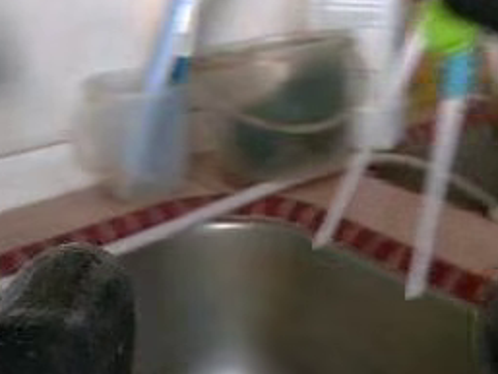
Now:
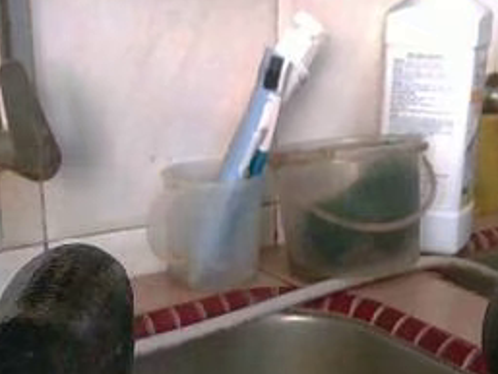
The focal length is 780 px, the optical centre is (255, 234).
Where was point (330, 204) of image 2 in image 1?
[257, 108]
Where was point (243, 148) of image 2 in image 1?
[164, 54]
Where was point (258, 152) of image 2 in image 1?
[180, 57]
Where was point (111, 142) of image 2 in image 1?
[26, 55]
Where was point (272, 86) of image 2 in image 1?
out of view
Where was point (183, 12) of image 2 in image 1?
out of view
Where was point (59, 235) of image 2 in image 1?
out of view
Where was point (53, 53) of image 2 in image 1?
out of view
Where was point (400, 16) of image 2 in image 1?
out of view
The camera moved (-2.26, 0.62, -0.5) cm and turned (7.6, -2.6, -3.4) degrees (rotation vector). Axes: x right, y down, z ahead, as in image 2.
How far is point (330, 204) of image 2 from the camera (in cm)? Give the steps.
Same point in image 1: (257, 108)
Lens distortion: small
Corrected for the turn = (257, 108) rotated by (-7.6, 2.6, 3.4) degrees = (297, 214)
Disparity in x = 297 - 330 = -33 px
Pixels from centre = 297 - 255 = 42 px
Depth = (focal length * move right - pixels from centre * move ahead) / disparity = (780 * (-2.26) - 42 * (-0.5)) / (-33) = (-1762.8 - (-21)) / (-33) = -1741.8 / (-33) = 52.8 cm
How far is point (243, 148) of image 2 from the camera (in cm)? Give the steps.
Same point in image 1: (164, 54)
Lens distortion: small
Corrected for the turn = (164, 54) rotated by (-7.6, 2.6, 3.4) degrees = (209, 157)
Disparity in x = 209 - 243 = -34 px
Pixels from centre = 209 - 255 = -46 px
Depth = (focal length * move right - pixels from centre * move ahead) / disparity = (780 * (-2.26) - (-46) * (-0.5)) / (-34) = (-1762.8 - 23) / (-34) = -1785.8 / (-34) = 52.5 cm
